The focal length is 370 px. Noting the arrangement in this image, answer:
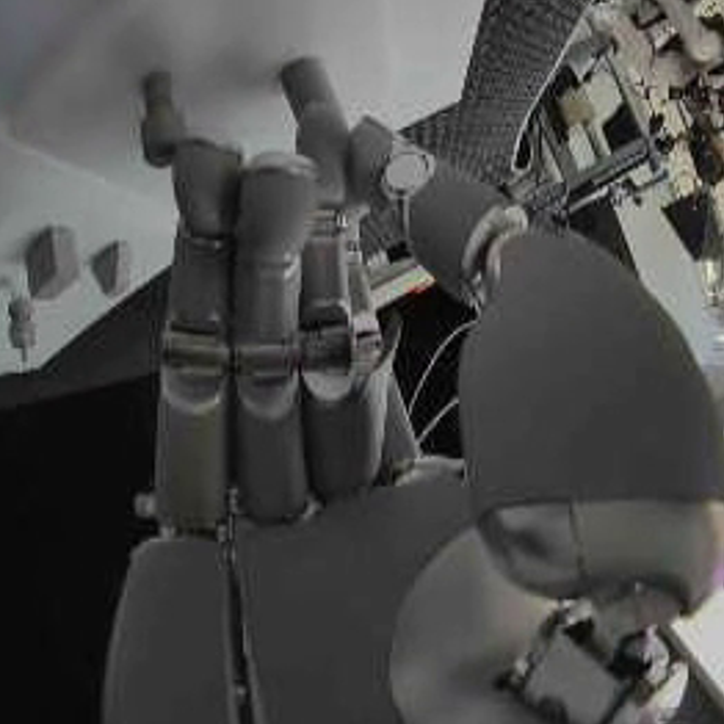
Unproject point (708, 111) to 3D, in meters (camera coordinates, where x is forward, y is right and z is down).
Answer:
(1.441, 2.244, -1.207)

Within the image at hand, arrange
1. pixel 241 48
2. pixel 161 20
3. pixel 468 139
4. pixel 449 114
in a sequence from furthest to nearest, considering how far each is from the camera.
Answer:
1. pixel 468 139
2. pixel 449 114
3. pixel 241 48
4. pixel 161 20

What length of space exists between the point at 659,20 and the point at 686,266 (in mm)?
2035

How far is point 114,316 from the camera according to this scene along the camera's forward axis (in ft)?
0.90

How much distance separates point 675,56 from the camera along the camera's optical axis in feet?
4.38

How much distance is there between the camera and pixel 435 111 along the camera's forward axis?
0.21 meters

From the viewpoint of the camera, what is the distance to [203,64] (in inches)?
3.60

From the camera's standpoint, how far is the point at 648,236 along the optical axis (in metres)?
2.52

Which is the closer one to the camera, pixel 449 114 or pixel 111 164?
pixel 111 164

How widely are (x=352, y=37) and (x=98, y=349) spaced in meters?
0.35

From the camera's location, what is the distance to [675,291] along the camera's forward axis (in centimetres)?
259.7

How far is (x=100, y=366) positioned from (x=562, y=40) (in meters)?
0.52

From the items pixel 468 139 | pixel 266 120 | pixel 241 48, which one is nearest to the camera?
pixel 241 48

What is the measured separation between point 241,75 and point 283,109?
3.1 centimetres

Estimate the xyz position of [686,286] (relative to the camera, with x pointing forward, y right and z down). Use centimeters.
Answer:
(256.4, 302.8, -42.8)

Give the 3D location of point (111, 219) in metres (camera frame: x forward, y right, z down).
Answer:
(0.141, -0.113, -0.044)

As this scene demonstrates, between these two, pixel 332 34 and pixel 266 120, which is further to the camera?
pixel 266 120

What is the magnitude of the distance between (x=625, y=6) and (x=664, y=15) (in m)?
0.25

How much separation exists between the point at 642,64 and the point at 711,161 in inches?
31.82

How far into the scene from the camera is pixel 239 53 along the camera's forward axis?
95 millimetres

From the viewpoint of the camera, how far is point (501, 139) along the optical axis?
0.33 metres

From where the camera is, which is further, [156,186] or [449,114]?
[449,114]

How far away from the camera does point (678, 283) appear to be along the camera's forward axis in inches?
101.34
